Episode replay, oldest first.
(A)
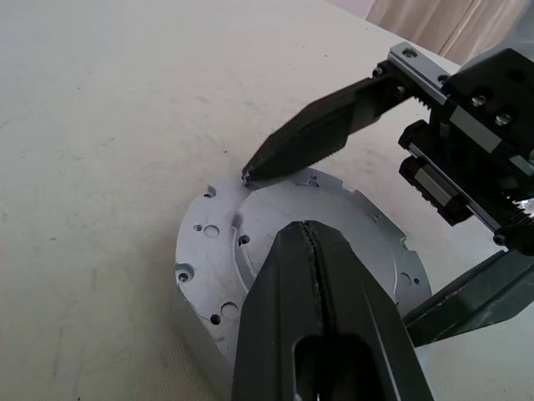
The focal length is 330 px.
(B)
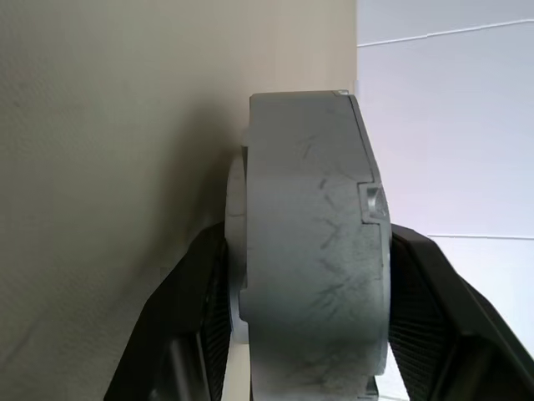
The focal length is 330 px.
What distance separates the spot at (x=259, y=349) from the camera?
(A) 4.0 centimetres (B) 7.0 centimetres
(B) 7.0 centimetres

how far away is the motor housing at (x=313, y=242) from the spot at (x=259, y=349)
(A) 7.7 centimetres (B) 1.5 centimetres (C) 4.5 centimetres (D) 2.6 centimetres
(D) 2.6 centimetres

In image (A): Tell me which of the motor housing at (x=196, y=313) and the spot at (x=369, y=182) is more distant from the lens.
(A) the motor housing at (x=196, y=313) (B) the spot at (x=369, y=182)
(B) the spot at (x=369, y=182)

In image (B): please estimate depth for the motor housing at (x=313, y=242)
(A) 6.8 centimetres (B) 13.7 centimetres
(A) 6.8 centimetres

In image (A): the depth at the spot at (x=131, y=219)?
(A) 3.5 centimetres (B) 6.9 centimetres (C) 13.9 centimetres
(C) 13.9 centimetres

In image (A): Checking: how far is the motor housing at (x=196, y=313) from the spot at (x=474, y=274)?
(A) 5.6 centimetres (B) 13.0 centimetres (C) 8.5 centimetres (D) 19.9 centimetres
(C) 8.5 centimetres

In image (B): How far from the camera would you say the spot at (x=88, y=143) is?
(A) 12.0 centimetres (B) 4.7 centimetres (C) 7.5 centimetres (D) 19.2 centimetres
(C) 7.5 centimetres

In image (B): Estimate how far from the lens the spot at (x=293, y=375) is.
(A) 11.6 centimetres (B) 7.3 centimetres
(B) 7.3 centimetres

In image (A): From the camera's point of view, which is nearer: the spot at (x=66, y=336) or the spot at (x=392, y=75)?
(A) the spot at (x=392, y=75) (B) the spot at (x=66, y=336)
(B) the spot at (x=66, y=336)

